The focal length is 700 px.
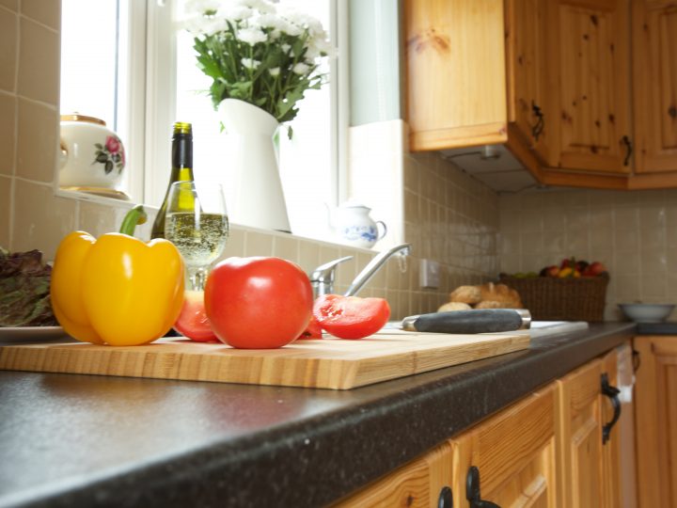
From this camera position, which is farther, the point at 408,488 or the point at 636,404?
the point at 636,404

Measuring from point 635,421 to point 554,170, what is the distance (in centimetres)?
88

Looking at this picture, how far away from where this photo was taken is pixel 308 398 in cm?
40

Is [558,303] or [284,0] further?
[558,303]

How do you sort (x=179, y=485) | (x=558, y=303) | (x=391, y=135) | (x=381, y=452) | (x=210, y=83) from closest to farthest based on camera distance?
(x=179, y=485) → (x=381, y=452) → (x=210, y=83) → (x=391, y=135) → (x=558, y=303)

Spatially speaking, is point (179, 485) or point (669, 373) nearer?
point (179, 485)

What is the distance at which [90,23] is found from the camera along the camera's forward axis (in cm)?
133

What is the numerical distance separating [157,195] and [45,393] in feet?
3.40

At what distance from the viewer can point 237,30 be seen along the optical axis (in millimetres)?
1415

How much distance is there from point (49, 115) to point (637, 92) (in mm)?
2244

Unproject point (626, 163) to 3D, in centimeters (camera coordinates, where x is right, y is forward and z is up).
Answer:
(104, 252, 33)

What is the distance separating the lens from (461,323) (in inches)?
36.9

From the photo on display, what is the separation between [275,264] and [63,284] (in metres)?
0.20

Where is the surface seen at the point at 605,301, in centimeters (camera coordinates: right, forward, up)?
(99, 260, -18)

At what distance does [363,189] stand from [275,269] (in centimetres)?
147

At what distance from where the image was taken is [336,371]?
0.44m

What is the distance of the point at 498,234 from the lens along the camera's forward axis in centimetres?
300

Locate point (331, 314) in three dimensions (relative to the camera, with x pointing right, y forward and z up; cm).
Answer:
(-1, 83, -7)

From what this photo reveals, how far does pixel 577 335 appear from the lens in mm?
1182

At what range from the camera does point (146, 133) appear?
55.8 inches

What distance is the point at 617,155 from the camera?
2.50 metres

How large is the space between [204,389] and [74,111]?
84 cm

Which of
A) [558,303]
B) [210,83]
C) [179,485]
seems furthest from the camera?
[558,303]
